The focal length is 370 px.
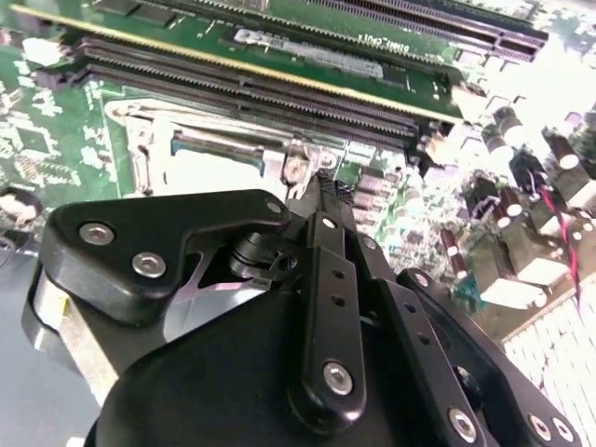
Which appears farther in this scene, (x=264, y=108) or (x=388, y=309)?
(x=264, y=108)

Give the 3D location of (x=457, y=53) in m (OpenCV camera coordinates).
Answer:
(0.056, -0.058, 0.127)

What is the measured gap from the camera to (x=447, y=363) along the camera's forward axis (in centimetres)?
7.7

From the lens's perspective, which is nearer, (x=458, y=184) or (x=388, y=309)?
(x=388, y=309)

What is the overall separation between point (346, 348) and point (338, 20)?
10.7 centimetres

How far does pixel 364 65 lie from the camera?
0.118 m

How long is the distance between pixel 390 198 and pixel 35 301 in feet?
0.475

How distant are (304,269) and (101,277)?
4.6 centimetres

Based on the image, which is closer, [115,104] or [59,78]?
[59,78]

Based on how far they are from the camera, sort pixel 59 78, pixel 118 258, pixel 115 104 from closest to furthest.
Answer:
pixel 118 258 < pixel 59 78 < pixel 115 104

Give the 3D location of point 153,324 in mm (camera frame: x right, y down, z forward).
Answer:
(-29, 21, 73)

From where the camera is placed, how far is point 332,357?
0.065 m

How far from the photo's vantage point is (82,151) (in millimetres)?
179

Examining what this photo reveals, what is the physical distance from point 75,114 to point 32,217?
0.289ft

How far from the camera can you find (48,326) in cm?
7.8

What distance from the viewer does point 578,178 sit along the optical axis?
0.146 m

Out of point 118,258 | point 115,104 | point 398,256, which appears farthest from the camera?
point 398,256

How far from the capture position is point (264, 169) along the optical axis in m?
0.166

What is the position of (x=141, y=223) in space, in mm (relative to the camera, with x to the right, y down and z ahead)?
(-34, 0, 81)

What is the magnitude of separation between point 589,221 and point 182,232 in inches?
6.53

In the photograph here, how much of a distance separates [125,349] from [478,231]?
174 millimetres

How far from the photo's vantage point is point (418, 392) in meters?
0.068

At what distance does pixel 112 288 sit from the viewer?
66 mm
